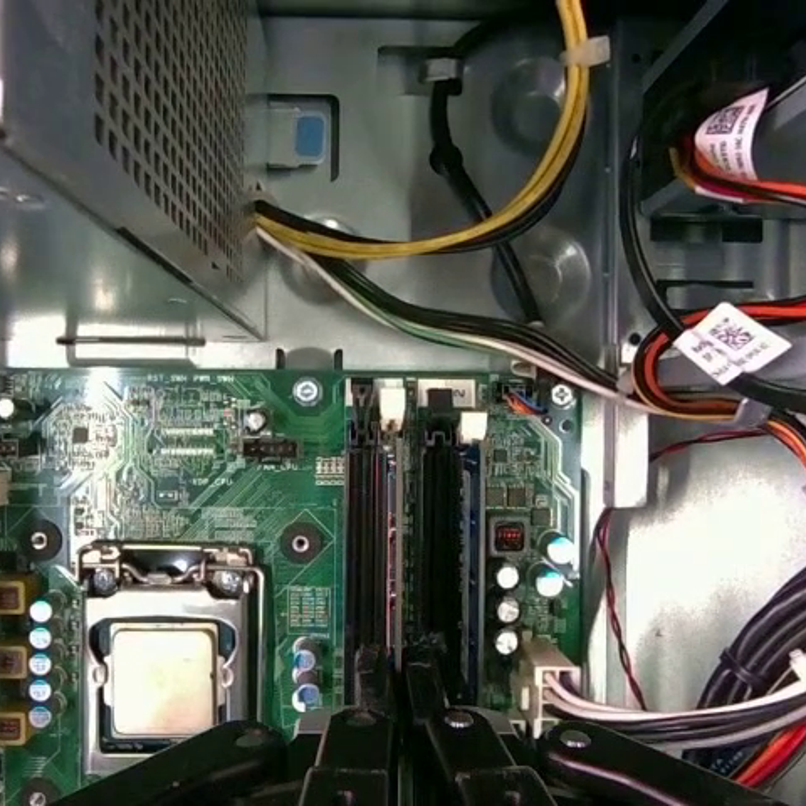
| the green motherboard near <86, 566>–the square silver processor near <162, 692> distance | 4.1 cm |
| the square silver processor near <162, 692> width | 3.0 cm |
| range to the square silver processor near <162, 692> | 18.5 cm |
